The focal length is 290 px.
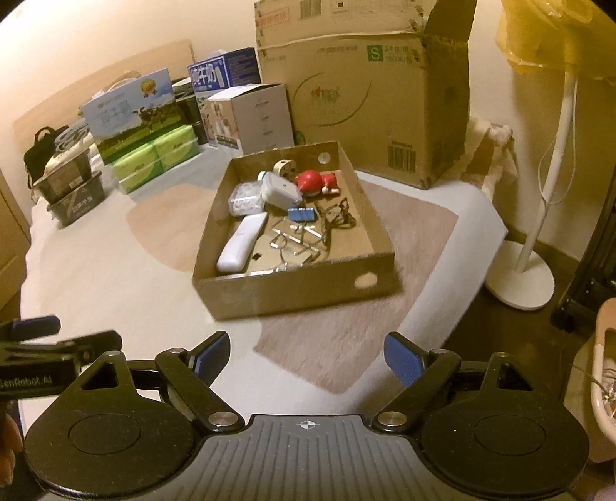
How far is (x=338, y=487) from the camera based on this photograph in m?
0.038

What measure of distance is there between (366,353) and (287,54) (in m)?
0.554

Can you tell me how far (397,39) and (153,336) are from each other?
53.3 cm

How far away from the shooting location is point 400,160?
0.460 metres

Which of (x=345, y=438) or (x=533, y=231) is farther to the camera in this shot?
(x=533, y=231)

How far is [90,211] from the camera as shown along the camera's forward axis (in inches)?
25.46

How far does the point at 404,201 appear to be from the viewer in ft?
1.461

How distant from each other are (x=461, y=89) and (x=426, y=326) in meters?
0.483

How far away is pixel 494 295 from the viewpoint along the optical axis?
800mm

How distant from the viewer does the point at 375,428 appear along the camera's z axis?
56 mm

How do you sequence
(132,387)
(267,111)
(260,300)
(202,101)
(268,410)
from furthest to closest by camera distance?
(202,101) → (267,111) → (260,300) → (268,410) → (132,387)

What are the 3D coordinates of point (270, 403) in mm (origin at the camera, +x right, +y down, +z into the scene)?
(-34, 126, 242)

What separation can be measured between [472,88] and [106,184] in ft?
4.130

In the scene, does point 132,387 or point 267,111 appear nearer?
point 132,387

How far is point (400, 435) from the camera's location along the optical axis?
0.052 meters

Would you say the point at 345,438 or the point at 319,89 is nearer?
the point at 345,438

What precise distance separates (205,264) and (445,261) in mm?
301

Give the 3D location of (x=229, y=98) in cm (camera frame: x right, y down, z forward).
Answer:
(-14.9, -32.0, 46.8)

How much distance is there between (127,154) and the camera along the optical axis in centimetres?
64.6

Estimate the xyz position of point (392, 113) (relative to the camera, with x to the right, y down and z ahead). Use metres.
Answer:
(0.139, -0.250, 0.410)

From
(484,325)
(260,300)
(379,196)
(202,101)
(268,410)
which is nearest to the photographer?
(268,410)

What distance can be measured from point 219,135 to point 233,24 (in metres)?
1.273

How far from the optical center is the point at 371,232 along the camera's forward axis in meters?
0.364
